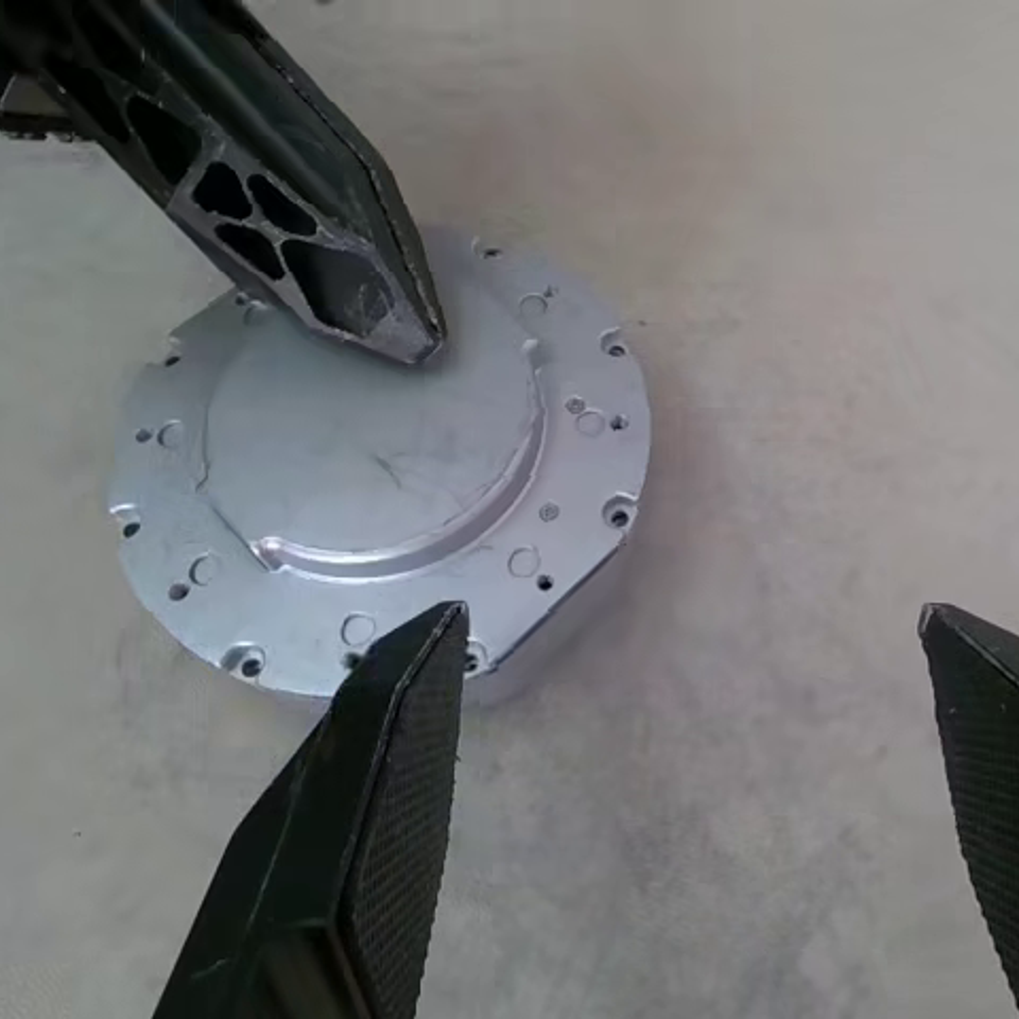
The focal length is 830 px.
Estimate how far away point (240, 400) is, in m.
0.141
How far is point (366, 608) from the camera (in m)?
0.128
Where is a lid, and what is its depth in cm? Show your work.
Pixel: (361, 457)
Endpoints: (114, 473), (648, 453)
Span in pixels = sqrt((648 - 114)**2 + (473 - 453)**2) = 534 px
Actual span ~ 9.0 cm
Depth = focal length * actual span / span in pixels = 830 * 9.0 / 534 = 14.0 cm
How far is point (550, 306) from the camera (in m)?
0.158
